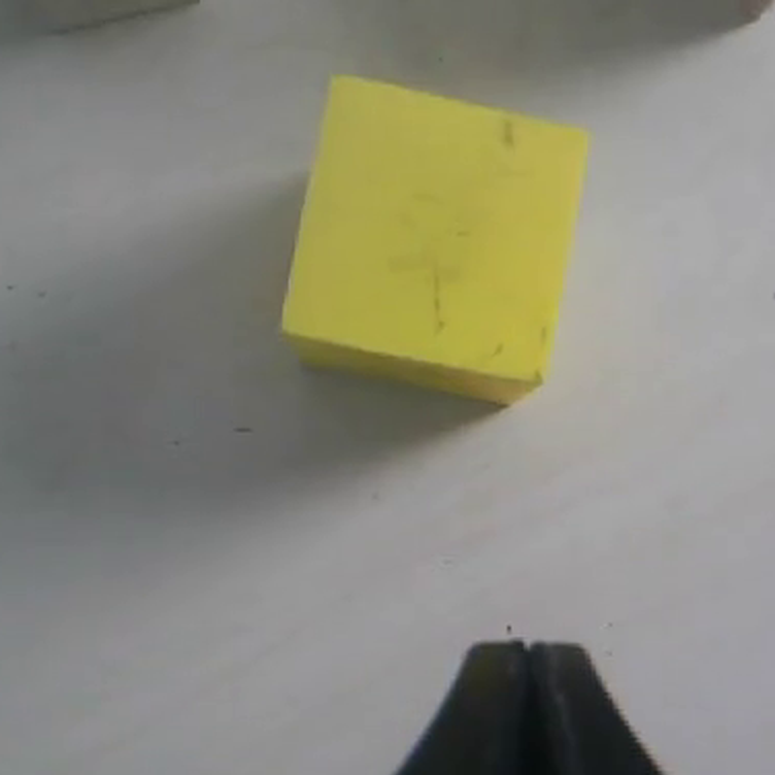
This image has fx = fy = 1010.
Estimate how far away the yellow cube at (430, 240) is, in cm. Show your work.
Actual size ≈ 6.0 cm
Opposite edges: (303, 214), (565, 269)
Size in pixels = √((565 - 303)² + (269 - 214)²) = 268 px
Distance from the camera = focal length × actual size / size in pixels = 1010 × 6.0 / 268 = 22.6 cm
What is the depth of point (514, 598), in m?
0.288
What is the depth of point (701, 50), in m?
0.303
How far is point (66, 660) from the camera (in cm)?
27.3
